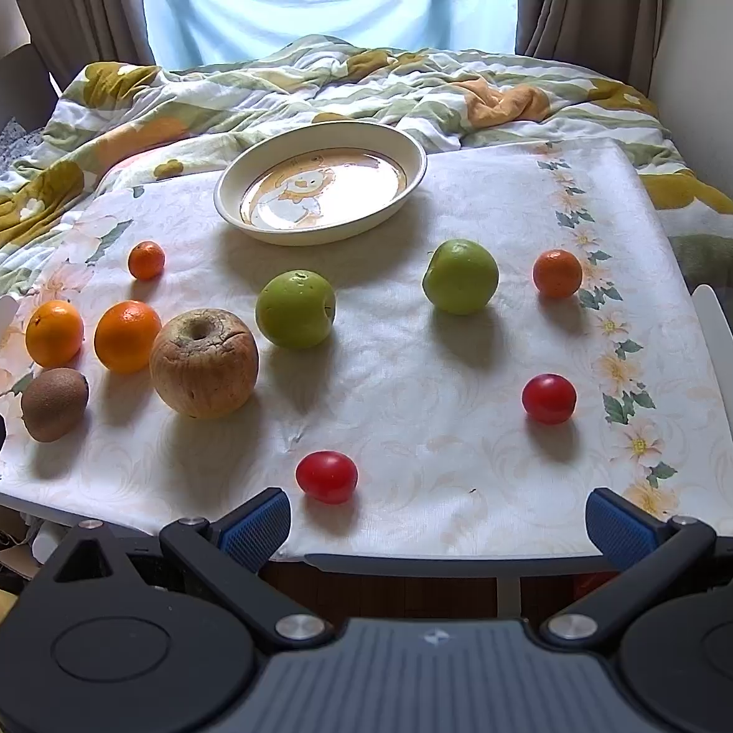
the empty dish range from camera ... 0.414 m.
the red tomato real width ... 0.035 m.
